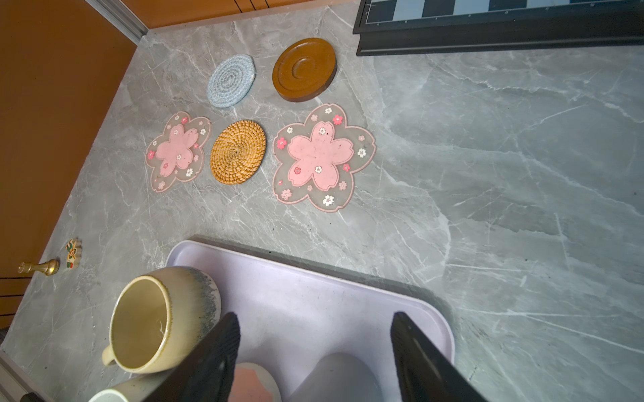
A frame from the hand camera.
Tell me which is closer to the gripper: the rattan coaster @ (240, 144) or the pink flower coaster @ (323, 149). I'd say the pink flower coaster.
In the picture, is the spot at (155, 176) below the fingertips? No.
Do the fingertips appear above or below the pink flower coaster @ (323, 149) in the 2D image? The fingertips appear below the pink flower coaster @ (323, 149) in the 2D image.
